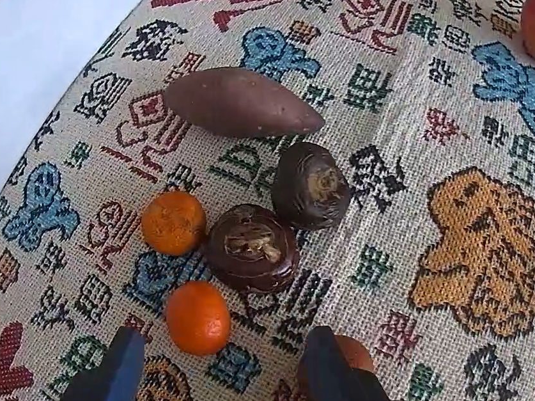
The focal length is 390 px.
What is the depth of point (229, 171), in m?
0.216
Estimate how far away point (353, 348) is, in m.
0.149
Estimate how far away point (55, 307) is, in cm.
20.7
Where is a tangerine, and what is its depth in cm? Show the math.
Pixel: (197, 318)
Edges: (190, 281), (205, 356)
Apparent size = sqrt((205 - 190)^2 + (356 - 281)^2) = 76 px
Actual size: about 3.3 cm
Distance from the camera = focal length * actual size / apparent size = 390 * 3.3 / 76 = 16.9 cm
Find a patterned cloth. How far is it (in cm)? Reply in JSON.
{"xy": [491, 243], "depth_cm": 17.0}
